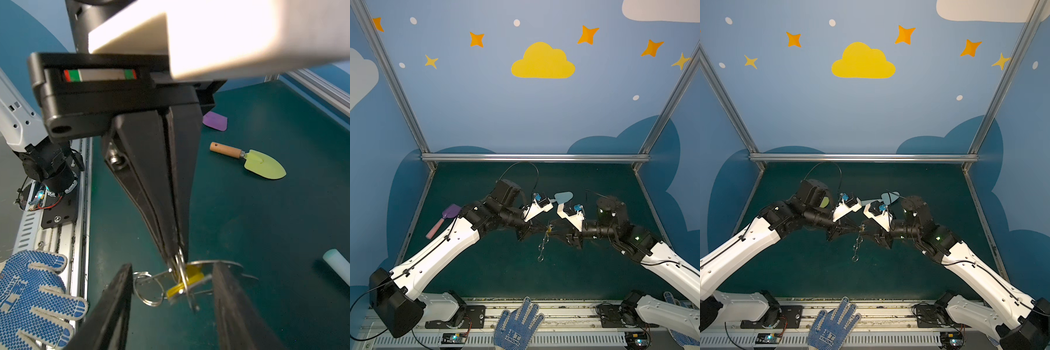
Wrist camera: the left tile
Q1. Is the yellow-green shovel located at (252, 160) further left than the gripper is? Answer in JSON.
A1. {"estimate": false}

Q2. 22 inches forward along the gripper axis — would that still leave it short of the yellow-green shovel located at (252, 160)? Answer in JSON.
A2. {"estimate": false}

